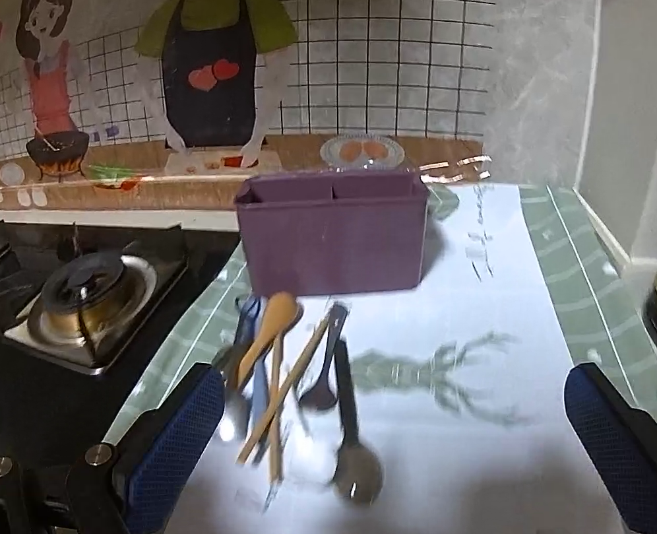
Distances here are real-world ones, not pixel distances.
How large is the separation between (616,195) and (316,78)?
1.345 ft

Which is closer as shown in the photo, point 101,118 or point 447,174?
point 447,174

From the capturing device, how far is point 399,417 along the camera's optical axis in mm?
288

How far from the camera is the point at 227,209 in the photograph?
24.68 inches

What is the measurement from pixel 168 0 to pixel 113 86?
0.577 feet

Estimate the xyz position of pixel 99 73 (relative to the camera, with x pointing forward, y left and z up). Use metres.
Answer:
(0.561, 0.408, 0.317)

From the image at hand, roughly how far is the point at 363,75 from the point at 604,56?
320 millimetres

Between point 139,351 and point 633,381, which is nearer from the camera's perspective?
point 633,381

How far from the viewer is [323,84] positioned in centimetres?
50.8

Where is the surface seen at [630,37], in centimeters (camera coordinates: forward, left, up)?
(29.8, -32.1, 25.3)

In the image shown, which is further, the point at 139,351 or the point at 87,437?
the point at 139,351

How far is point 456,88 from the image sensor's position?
472mm

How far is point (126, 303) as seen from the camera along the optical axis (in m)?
0.421

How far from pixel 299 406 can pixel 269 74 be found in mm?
433

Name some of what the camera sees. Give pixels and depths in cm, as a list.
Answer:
- dark spoon [353,451]: 26.5 cm
- wooden spoon [266,333]: 36.2 cm

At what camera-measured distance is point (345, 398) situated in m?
0.309

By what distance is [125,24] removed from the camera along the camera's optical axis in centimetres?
50.8

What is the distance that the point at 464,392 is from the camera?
30.1cm
